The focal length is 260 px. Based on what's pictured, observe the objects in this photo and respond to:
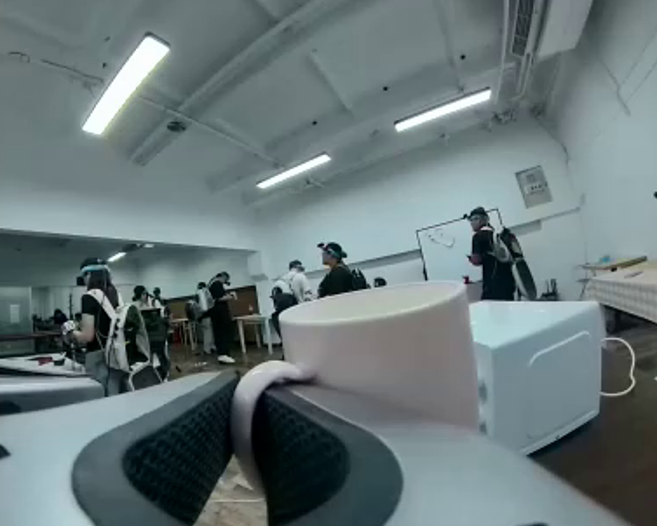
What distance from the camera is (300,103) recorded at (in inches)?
123.26

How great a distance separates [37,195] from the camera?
1.764m

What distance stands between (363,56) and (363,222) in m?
2.683

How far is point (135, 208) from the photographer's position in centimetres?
300.3

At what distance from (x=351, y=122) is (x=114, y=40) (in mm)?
3004

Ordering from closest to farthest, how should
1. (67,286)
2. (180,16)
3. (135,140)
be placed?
(180,16), (135,140), (67,286)

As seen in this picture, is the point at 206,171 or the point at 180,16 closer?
the point at 180,16

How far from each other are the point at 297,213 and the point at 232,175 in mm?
1527

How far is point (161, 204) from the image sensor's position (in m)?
3.421

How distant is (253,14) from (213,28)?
0.390 meters

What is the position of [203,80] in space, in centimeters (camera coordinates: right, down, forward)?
(-126.2, -202.7, 229.0)

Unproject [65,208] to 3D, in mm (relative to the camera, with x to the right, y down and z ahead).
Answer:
(-3071, -657, 2086)

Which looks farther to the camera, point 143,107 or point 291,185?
point 291,185

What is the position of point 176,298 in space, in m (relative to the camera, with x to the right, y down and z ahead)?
(-3.271, 0.830, 5.099)

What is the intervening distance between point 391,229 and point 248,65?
3285 millimetres

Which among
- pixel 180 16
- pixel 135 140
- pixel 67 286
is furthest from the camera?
pixel 67 286

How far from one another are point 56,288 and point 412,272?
6933 millimetres

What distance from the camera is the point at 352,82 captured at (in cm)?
296.7

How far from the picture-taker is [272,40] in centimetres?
207.5

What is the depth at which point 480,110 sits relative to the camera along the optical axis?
11.865 ft

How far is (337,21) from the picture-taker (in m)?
1.904

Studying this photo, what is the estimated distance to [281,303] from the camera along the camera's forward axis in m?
2.217
